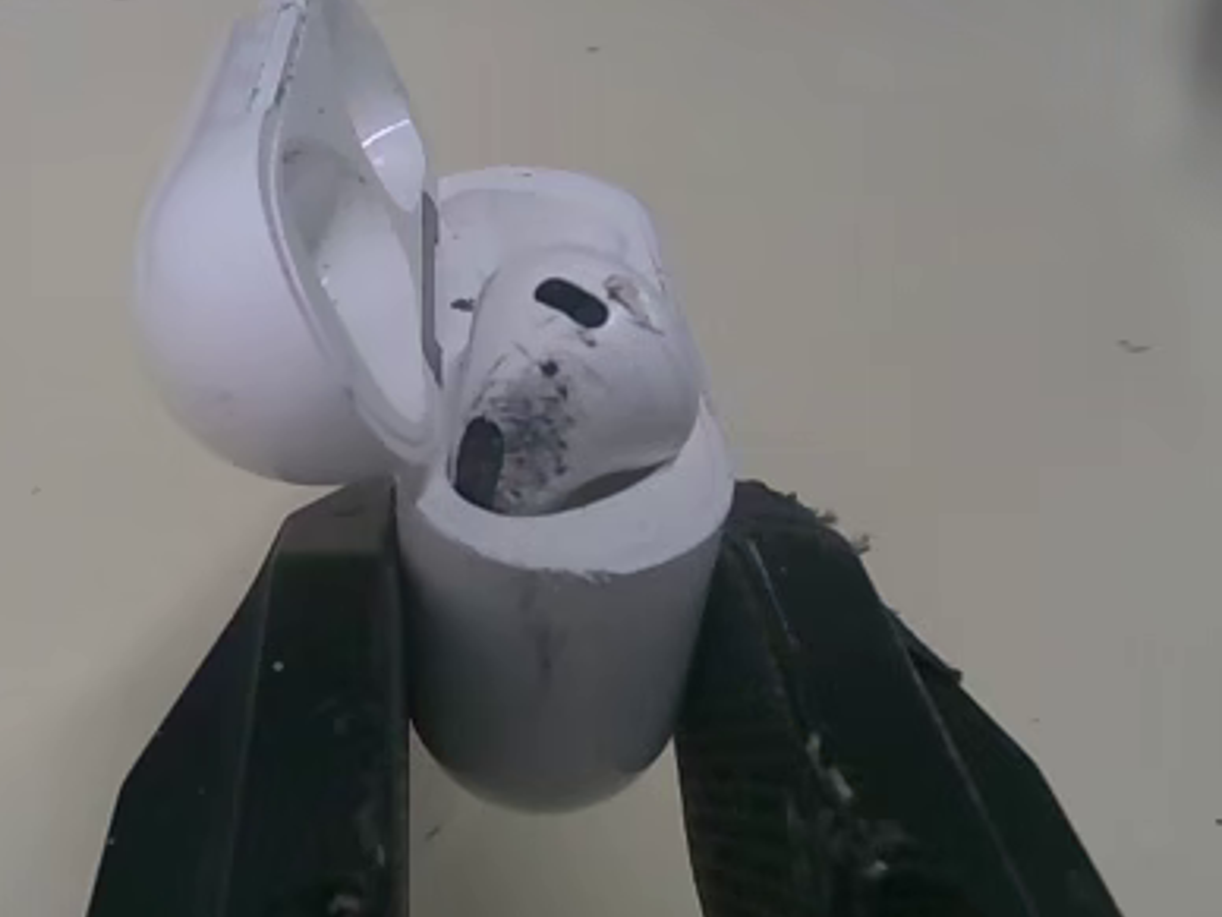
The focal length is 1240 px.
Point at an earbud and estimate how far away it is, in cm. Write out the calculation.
Pixel: (577, 376)
Endpoints: (455, 382), (697, 382)
Size in pixels = 697 - 455 = 242 px
Real size: about 1.4 cm
Distance = focal length * real size / size in pixels = 1240 * 1.4 / 242 = 7.2 cm
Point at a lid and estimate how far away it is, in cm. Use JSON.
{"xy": [382, 228], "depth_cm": 8.0}
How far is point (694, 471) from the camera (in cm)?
7.3
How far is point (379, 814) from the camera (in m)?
0.061
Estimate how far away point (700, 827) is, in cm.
7.7
